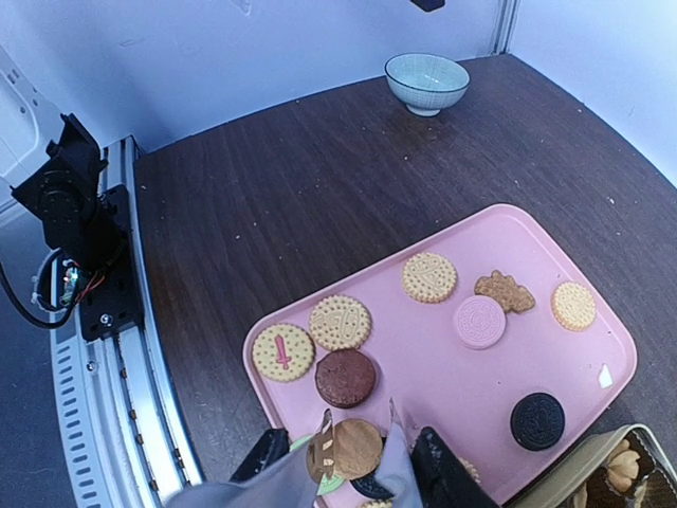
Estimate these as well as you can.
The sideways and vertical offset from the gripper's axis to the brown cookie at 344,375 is 0.2 centimetres left and 9.5 centimetres down.
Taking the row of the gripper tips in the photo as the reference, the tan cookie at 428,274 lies above it.
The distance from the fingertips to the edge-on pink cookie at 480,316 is 21.5 centimetres.
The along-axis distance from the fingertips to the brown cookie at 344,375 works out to 13.0 centimetres.
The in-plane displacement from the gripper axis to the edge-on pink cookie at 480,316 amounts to 11.0 centimetres right and 7.3 centimetres down.
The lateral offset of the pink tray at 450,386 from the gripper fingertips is 8.0 centimetres right.
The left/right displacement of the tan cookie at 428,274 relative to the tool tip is 7.1 centimetres right.
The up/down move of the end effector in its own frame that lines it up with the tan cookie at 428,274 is 5.3 centimetres down.
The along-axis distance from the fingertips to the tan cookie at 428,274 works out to 20.7 centimetres.
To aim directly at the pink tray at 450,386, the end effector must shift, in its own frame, down.
